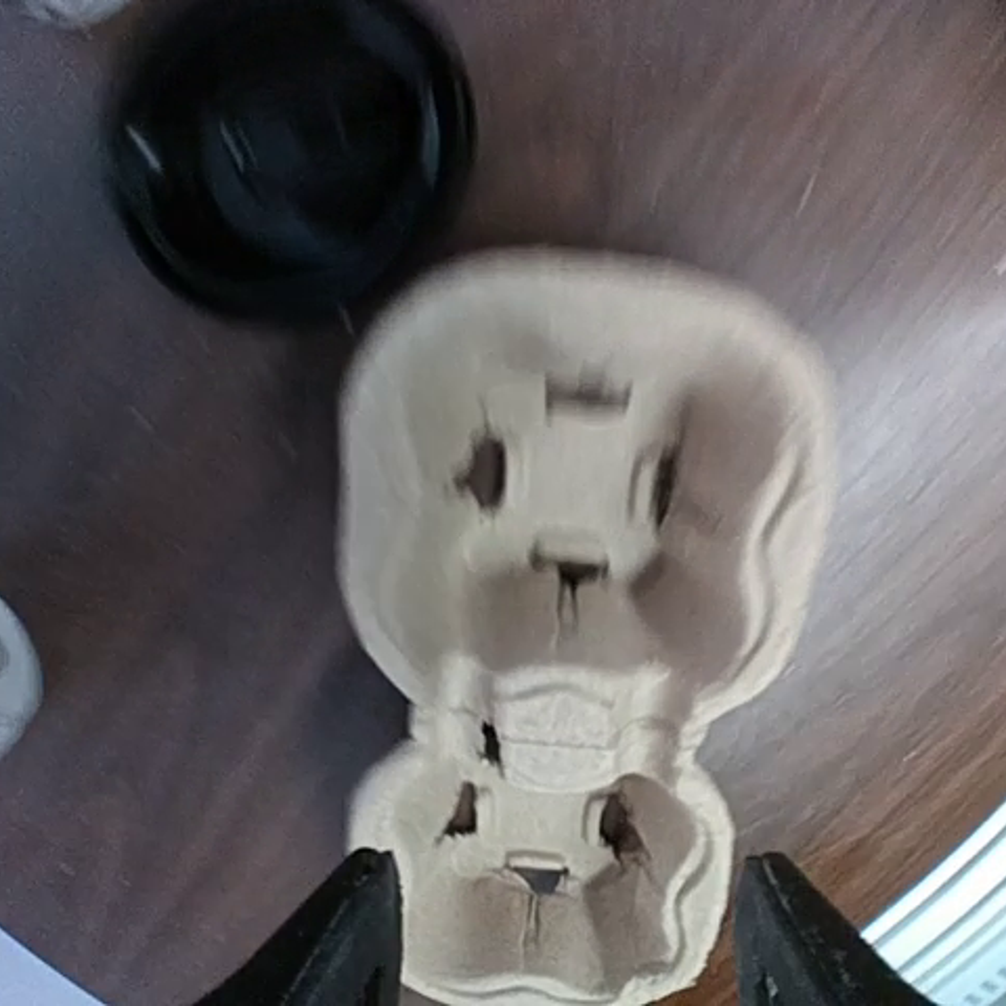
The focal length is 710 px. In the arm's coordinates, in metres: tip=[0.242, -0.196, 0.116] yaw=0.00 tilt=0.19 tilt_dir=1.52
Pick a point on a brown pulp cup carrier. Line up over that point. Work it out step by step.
Brown pulp cup carrier: at (587, 439)
Spot straight below the gripper: (566, 673)
Error right in the image ≈ 0.006 m
Error up in the image ≈ 0.051 m
Image right, in the arm's axes = (cos(yaw), sin(yaw)) = (cos(0.00), sin(0.00)) = (1.000, 0.000)
Image up, in the arm's axes = (-sin(yaw), cos(yaw)) = (0.000, 1.000)
Move = error right * image right + error up * image up = 0.006 * (1.000, 0.000) + 0.051 * (0.000, 1.000) = (0.006, 0.051) m
Goal = tip + move = (0.242, -0.196) + (0.006, 0.051) = (0.248, -0.145) m
Distance to move = sqrt(0.006^2 + 0.051^2) = 0.051 m
Lined up to begin with (within 0.02 m)? 0.051 >= 0.02, so no
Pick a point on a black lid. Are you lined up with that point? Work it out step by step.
Black lid: at (294, 135)
Spot straight below the gripper: (566, 673)
Error right in the image ≈ -0.067 m
Error up in the image ≈ 0.132 m
Image right, in the arm's axes = (cos(yaw), sin(yaw)) = (cos(0.00), sin(0.00)) = (1.000, 0.000)
Image up, in the arm's axes = (-sin(yaw), cos(yaw)) = (0.000, 1.000)
Move = error right * image right + error up * image up = -0.067 * (1.000, 0.000) + 0.132 * (0.000, 1.000) = (-0.067, 0.132) m
Goal = tip + move = (0.242, -0.196) + (-0.067, 0.132) = (0.175, -0.064) m
Distance to move = sqrt((-0.067)^2 + 0.132^2) = 0.148 m
Lined up (within 0.02 m)? 0.148 >= 0.02, so no
